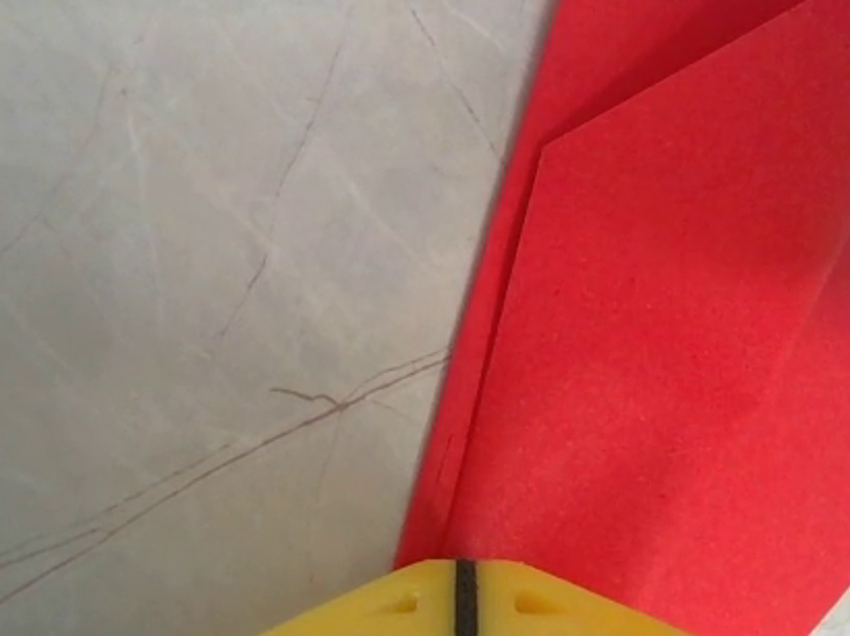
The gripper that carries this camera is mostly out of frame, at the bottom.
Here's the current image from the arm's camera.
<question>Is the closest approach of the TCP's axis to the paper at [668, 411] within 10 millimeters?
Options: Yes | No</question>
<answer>No</answer>
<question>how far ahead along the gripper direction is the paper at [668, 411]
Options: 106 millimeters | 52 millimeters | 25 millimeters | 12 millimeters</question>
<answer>25 millimeters</answer>
